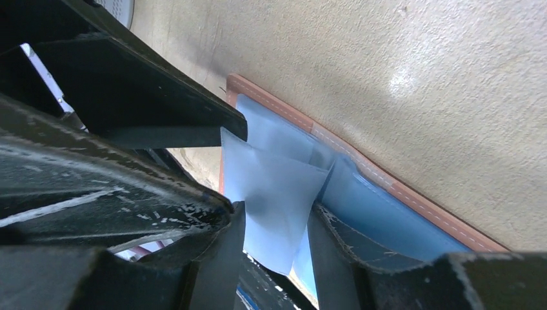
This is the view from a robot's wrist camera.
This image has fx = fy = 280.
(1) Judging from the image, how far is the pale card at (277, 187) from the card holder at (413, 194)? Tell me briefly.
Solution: My estimate is 5.7 cm.
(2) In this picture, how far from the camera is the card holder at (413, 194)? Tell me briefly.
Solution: Maybe 10.8 cm.
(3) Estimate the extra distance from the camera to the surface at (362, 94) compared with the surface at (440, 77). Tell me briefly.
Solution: by 2.0 cm
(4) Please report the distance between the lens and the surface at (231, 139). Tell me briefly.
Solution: Roughly 12.6 cm from the viewpoint.
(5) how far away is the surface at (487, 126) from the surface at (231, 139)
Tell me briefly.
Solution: I'd say 9.4 cm.
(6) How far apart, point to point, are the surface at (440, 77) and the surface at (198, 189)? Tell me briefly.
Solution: It's about 8.3 cm.
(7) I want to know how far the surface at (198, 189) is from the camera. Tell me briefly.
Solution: Roughly 8.5 cm.
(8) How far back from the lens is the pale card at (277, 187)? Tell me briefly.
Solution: Roughly 13.0 cm from the viewpoint.
